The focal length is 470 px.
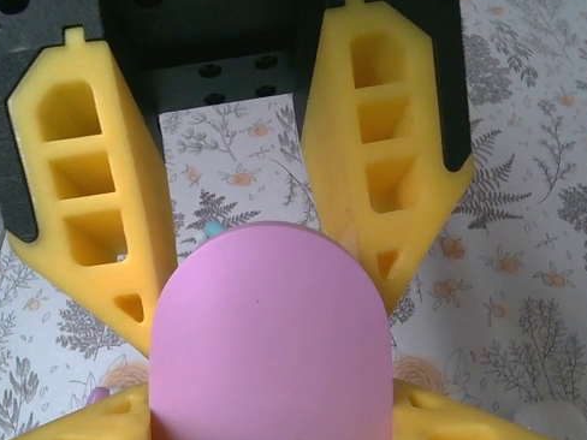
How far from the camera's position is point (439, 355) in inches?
13.19

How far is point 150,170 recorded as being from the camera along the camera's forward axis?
10.2cm

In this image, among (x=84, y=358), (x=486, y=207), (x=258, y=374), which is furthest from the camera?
(x=486, y=207)

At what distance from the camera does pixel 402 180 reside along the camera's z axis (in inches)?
3.86

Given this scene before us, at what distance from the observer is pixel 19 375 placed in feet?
1.005

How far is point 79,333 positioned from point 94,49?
29.2 centimetres

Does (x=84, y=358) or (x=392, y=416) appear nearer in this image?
(x=392, y=416)

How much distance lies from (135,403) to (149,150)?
0.180 feet

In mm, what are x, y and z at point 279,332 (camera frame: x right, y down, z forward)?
(-2, 18, 73)

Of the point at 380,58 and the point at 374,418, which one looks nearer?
the point at 374,418

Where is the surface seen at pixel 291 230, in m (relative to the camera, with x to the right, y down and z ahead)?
(0.000, 0.002, 0.075)

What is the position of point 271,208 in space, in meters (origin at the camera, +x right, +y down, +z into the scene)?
(-0.019, -0.009, 0.393)

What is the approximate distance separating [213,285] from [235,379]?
0.015 meters

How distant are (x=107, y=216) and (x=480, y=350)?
0.316 meters

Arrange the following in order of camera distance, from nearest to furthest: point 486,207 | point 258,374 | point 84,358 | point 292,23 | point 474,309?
point 258,374 → point 292,23 → point 84,358 → point 474,309 → point 486,207

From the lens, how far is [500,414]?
316 millimetres

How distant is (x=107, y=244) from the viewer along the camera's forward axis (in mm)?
98

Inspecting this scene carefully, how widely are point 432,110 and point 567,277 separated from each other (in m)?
0.345

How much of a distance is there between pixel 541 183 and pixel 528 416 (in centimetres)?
20.8

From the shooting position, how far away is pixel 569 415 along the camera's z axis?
0.300 m

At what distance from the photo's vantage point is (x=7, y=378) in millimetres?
305

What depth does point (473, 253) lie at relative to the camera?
38.1 cm

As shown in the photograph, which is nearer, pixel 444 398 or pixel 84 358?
pixel 444 398
